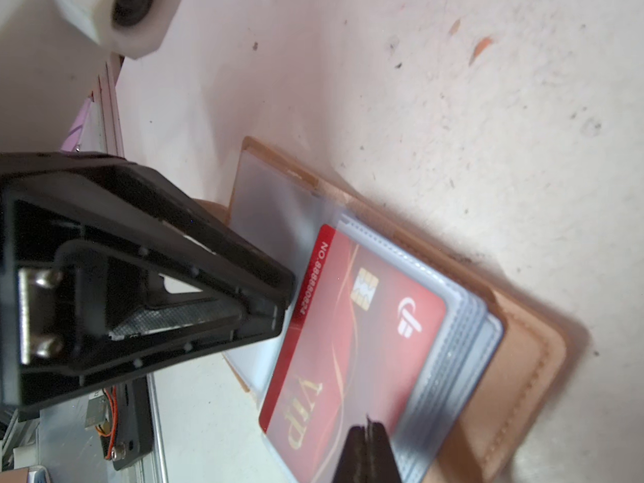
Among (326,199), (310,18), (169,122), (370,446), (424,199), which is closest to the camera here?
(370,446)

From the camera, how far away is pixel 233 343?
12.4cm

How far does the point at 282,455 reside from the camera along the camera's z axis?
5.25 inches

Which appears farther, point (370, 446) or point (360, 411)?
point (360, 411)

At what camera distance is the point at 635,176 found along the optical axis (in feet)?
0.21

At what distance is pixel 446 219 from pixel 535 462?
0.06 m

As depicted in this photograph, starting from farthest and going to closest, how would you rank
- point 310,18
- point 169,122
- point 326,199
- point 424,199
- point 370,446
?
point 169,122, point 310,18, point 326,199, point 424,199, point 370,446

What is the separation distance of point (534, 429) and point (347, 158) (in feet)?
0.33

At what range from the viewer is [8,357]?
0.11 m

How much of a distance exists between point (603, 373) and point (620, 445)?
0.047ft

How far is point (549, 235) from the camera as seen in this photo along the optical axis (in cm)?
7.8

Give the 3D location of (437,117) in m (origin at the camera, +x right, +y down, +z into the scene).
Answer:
(0.036, -0.036, 0.102)

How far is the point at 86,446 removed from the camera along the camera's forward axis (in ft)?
1.31

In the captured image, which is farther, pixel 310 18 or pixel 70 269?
pixel 310 18

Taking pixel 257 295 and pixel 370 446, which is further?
pixel 257 295

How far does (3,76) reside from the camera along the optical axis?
0.11 metres

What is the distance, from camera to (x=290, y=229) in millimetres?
145

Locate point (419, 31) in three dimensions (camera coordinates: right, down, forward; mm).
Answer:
(32, -64, 109)

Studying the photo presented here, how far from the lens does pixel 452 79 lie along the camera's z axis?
0.10 metres

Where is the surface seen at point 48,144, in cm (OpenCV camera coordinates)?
(-9.7, -3.3, 14.0)

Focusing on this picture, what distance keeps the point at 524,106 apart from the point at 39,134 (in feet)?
0.52

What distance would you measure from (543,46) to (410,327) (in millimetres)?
77

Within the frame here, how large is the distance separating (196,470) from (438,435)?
18.5cm
